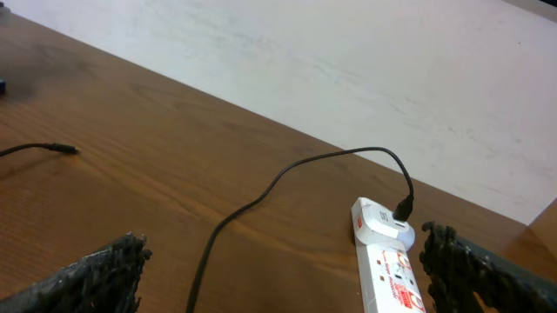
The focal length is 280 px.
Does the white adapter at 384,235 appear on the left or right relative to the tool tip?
right
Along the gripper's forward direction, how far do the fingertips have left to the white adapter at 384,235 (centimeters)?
19.5
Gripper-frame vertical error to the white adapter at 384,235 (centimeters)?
down 15.5
